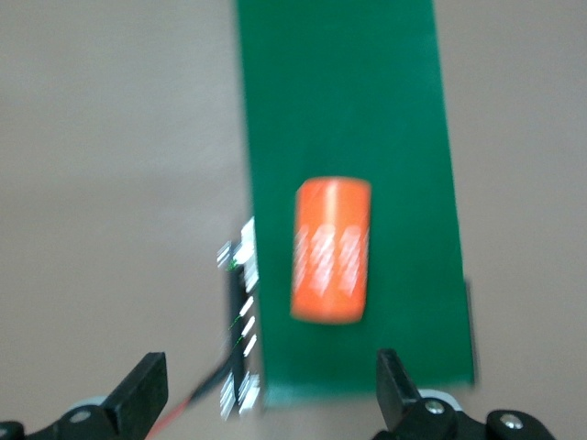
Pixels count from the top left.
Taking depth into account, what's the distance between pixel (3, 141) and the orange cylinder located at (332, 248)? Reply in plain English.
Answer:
Around 0.328 m.
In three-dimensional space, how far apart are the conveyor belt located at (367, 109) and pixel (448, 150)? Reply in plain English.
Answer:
The distance is about 0.067 m.
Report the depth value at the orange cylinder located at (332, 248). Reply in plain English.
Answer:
That's 0.238 m.
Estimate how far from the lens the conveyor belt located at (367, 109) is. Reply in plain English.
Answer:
About 0.263 m.
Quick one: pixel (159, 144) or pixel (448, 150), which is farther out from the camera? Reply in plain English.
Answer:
That's pixel (159, 144).
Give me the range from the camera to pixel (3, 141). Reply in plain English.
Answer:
About 0.332 m.
